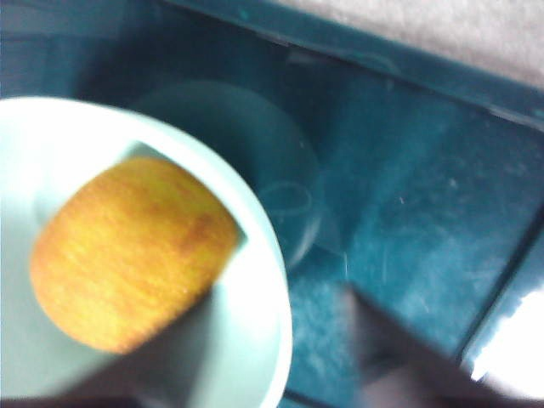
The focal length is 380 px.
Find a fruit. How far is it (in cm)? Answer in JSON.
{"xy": [142, 240], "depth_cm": 9.6}
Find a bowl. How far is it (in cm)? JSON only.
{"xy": [223, 356], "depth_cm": 11.7}
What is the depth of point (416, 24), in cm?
11.9
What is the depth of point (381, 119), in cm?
12.8
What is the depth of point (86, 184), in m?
0.104
